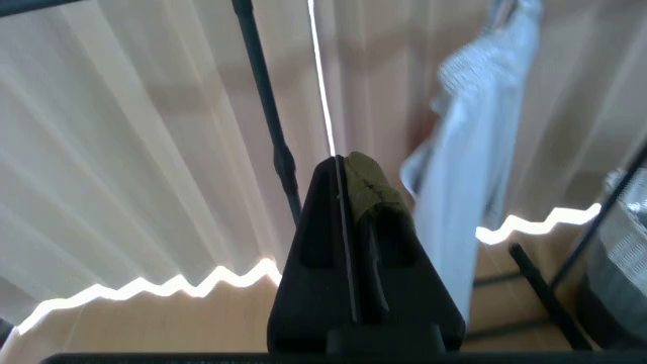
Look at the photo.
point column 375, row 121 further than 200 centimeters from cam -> no
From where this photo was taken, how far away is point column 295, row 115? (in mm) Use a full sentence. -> Point column 295, row 115 appears at a camera distance of 827 millimeters.
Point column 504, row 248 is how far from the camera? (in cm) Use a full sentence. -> In camera coordinates, point column 504, row 248 has a depth of 132.0 centimeters.
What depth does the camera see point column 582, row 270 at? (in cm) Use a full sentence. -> Seen from the camera, point column 582, row 270 lies at a depth of 108.6 centimeters.
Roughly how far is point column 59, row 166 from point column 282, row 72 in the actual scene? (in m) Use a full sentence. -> The estimated distance from point column 282, row 72 to point column 59, row 166 is 0.646 meters.
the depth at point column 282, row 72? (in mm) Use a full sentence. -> The camera is separated from point column 282, row 72 by 740 millimeters.
